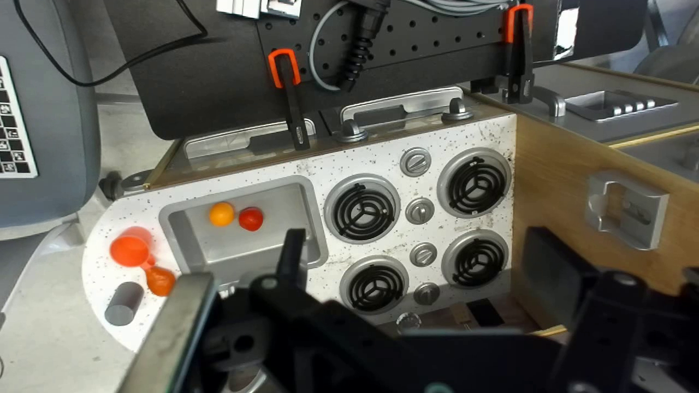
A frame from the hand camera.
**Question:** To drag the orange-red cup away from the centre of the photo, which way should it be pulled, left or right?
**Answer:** left

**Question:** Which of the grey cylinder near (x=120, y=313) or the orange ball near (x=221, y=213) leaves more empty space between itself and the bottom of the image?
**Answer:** the orange ball

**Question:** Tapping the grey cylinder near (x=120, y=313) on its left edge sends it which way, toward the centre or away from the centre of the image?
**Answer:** toward the centre

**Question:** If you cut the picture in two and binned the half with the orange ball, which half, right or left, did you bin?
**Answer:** left

